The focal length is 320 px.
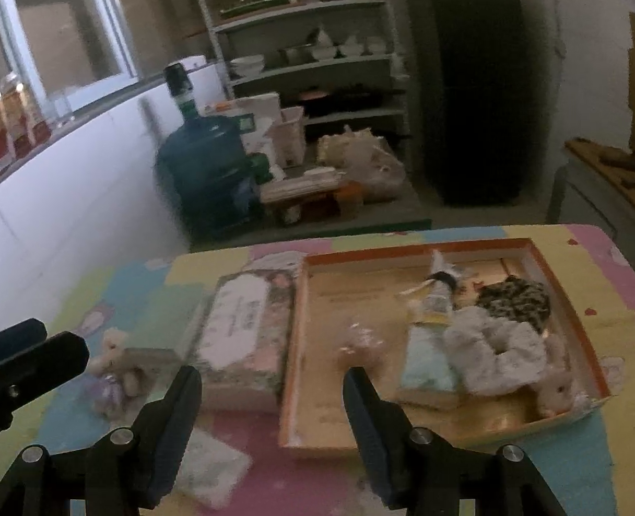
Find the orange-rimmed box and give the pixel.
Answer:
(579, 338)

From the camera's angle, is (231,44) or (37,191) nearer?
(37,191)

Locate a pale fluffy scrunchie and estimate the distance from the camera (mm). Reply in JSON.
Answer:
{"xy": [498, 350], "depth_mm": 227}

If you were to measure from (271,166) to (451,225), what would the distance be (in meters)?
1.08

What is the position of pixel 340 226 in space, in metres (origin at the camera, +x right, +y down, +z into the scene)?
(0.070, -0.097, 0.987)

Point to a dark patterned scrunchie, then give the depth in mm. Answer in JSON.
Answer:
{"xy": [514, 301], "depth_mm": 273}

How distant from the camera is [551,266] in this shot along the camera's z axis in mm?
348

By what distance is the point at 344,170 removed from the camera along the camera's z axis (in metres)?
1.03

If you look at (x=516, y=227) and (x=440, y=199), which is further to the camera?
(x=440, y=199)

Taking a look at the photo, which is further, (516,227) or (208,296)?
(516,227)

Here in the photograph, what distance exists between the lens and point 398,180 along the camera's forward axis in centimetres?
101.1

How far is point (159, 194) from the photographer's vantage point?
0.89 m

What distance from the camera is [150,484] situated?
2.13 inches

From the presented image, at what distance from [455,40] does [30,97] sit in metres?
1.76

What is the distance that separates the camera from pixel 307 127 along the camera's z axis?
1.85m

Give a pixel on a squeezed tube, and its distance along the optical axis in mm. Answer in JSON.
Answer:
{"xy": [431, 298], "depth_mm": 288}

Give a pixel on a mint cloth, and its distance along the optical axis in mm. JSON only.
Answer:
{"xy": [431, 368], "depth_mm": 240}

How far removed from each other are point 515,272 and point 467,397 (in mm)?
186

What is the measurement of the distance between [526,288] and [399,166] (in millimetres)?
753

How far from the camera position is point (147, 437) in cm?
6.7

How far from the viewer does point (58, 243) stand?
1.562ft

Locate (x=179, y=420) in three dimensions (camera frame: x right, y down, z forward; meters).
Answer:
(-0.041, 0.049, 0.083)
